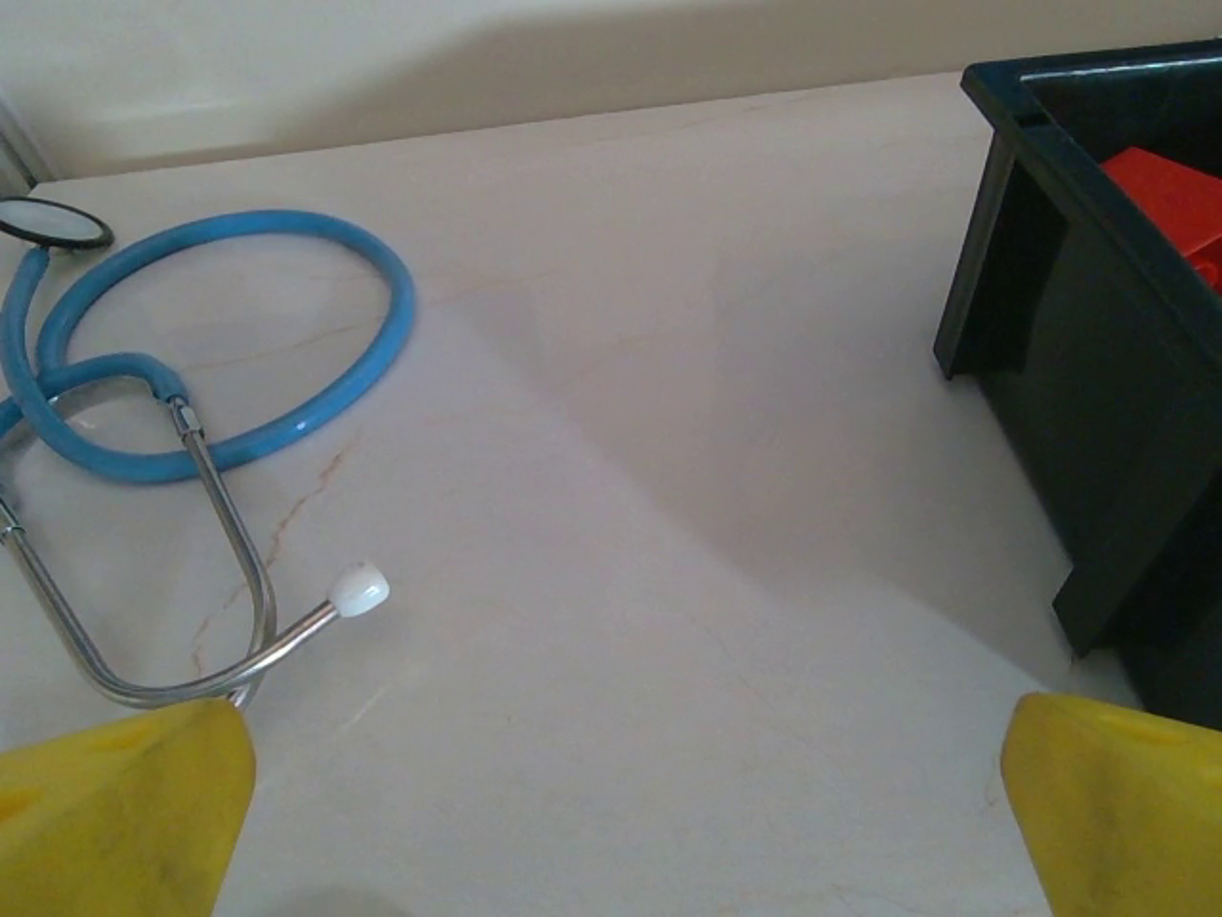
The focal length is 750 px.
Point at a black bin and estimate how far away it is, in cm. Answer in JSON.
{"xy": [1117, 363], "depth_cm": 15.3}
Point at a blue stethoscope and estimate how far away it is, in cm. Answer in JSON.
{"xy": [157, 467], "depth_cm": 22.6}
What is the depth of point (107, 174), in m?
0.422
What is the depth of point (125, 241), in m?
0.341
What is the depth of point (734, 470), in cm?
21.2
